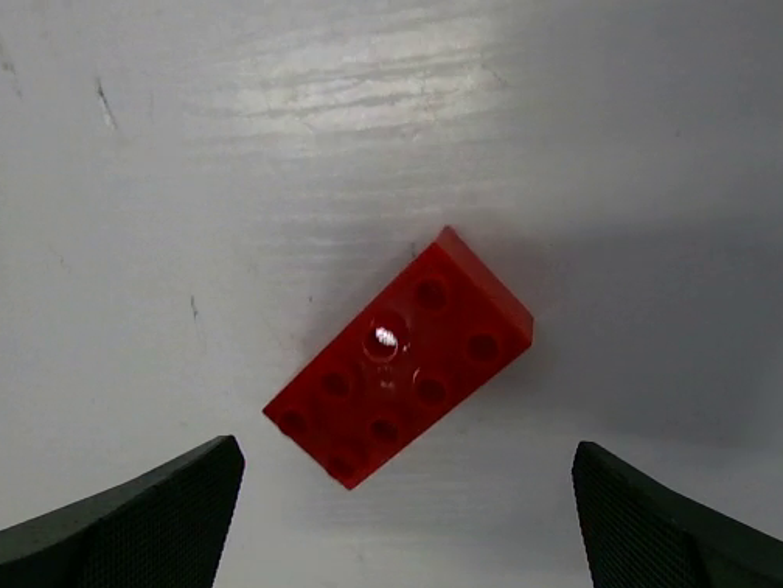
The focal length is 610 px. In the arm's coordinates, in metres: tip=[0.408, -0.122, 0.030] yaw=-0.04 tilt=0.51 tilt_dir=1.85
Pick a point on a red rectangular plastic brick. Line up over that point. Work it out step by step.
Red rectangular plastic brick: at (400, 361)
Going straight down, the gripper lands at: (404, 449)
Error right in the image ≈ -0.001 m
Error up in the image ≈ 0.024 m
Image right, in the arm's axes = (cos(yaw), sin(yaw)) = (cos(-0.04), sin(-0.04)) = (0.999, -0.040)
Image up, in the arm's axes = (-sin(yaw), cos(yaw)) = (0.040, 0.999)
Move = error right × image right + error up × image up = -0.001 × (0.999, -0.040) + 0.024 × (0.040, 0.999) = (0.000, 0.024) m
Goal = tip + move = (0.408, -0.122) + (0.000, 0.024) = (0.408, -0.098) m
Length of the move = √(0.000² + 0.024²) = 0.024 m
Lined up already (within 0.02 m)? 0.024 ≥ 0.02, so no
